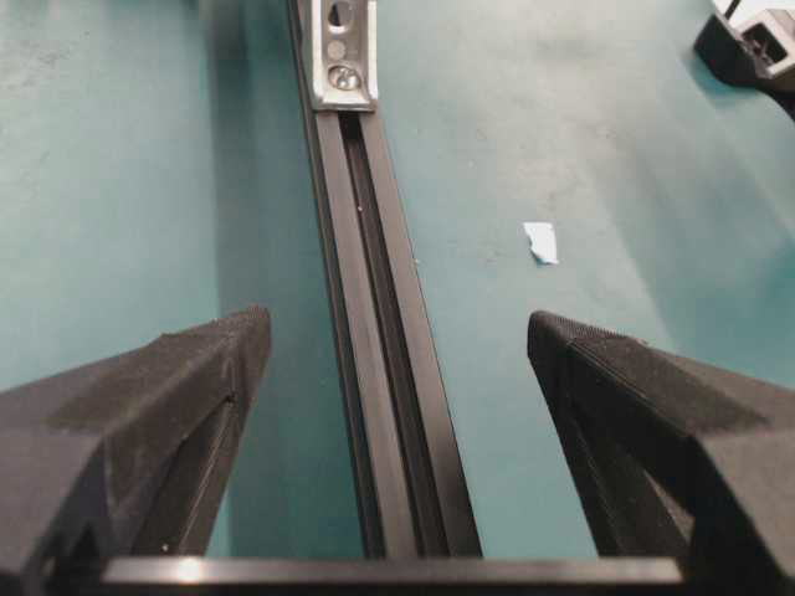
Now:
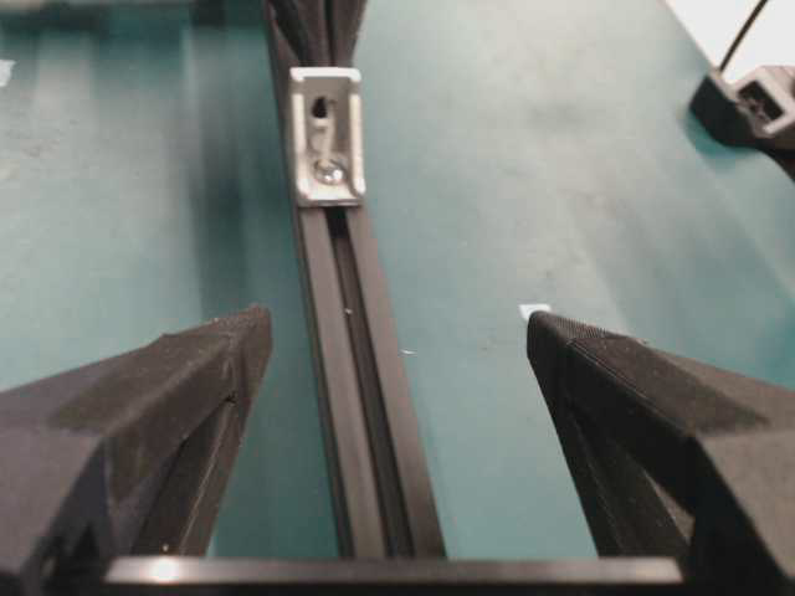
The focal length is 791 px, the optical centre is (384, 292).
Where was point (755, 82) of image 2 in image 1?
[760, 24]
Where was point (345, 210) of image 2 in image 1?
[359, 115]
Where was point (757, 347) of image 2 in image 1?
[752, 272]
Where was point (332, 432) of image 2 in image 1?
[344, 316]
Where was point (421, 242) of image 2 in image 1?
[429, 161]
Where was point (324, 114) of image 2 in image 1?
[341, 23]
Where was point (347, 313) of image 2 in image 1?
[359, 211]
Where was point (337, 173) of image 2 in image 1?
[351, 79]
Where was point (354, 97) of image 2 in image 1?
[372, 5]
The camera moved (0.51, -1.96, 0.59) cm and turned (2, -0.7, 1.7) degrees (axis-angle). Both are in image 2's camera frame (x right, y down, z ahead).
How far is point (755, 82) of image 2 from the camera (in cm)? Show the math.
Same point in image 1: (760, 24)
Lens distortion: small
Corrected for the turn = (760, 24) rotated by (-2, 0.7, -1.7) degrees = (760, 42)
Shift in y = 42 - 82 = -40 px
Pixels from centre = 42 - 292 = -250 px
Depth = (focal length * move down - pixels from centre * move ahead) / shift = (791 * (-1.96) - (-250) * 0.59) / (-40) = (-1550.36 - (-147.5)) / (-40) = -1402.86 / (-40) = 35.1 cm
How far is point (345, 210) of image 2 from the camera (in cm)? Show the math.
Same point in image 1: (359, 115)
Lens distortion: small
Corrected for the turn = (359, 115) rotated by (-2, 0.7, -1.7) degrees = (364, 145)
Shift in y = 145 - 210 = -65 px
Pixels from centre = 145 - 292 = -147 px
Depth = (focal length * move down - pixels from centre * move ahead) / shift = (791 * (-1.96) - (-147) * 0.59) / (-65) = (-1550.36 - (-86.73)) / (-65) = -1463.63 / (-65) = 22.5 cm
